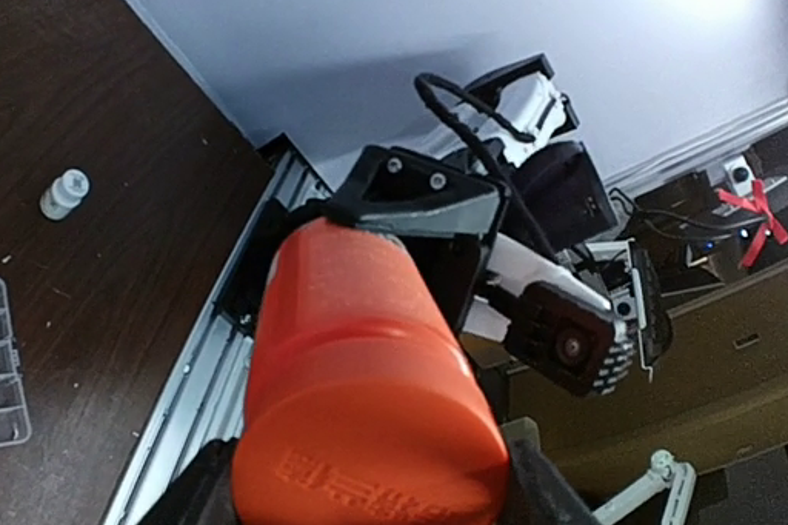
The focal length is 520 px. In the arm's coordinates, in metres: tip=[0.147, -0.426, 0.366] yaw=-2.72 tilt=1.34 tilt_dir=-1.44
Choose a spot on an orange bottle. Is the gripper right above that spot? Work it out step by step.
Orange bottle: pixel (371, 451)
Going straight down, the gripper lands at: (368, 470)
Error right in the picture ≈ -0.010 m
Error up in the picture ≈ 0.000 m
Picture right, in the arm's axes = (cos(yaw), sin(yaw)) = (cos(-2.72), sin(-2.72)) = (-0.912, -0.409)
Picture up, in the arm's axes = (-sin(yaw), cos(yaw)) = (0.409, -0.912)
Move = error right × picture right + error up × picture up = -0.010 × (-0.912, -0.409) + 0.000 × (0.409, -0.912) = (0.009, 0.004) m
New position = tip + move = (0.147, -0.426) + (0.009, 0.004) = (0.156, -0.422) m
Length of the move = √(0.009² + 0.004²) = 0.010 m
Lined up (within 0.02 m)? 0.010 < 0.02, so yes
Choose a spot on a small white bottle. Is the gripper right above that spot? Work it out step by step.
Small white bottle: pixel (70, 187)
Going straight down, the gripper lands at: (368, 470)
Error right in the picture ≈ -0.028 m
Error up in the picture ≈ 0.249 m
Picture right, in the arm's axes = (cos(yaw), sin(yaw)) = (cos(-2.72), sin(-2.72)) = (-0.912, -0.409)
Picture up, in the arm's axes = (-sin(yaw), cos(yaw)) = (0.409, -0.912)
Move = error right × picture right + error up × picture up = -0.028 × (-0.912, -0.409) + 0.249 × (0.409, -0.912) = (0.127, -0.216) m
New position = tip + move = (0.147, -0.426) + (0.127, -0.216) = (0.274, -0.642) m
Length of the move = √(0.127² + (-0.216)²) = 0.251 m
Lined up (within 0.02 m)? 0.251 ≥ 0.02, so no
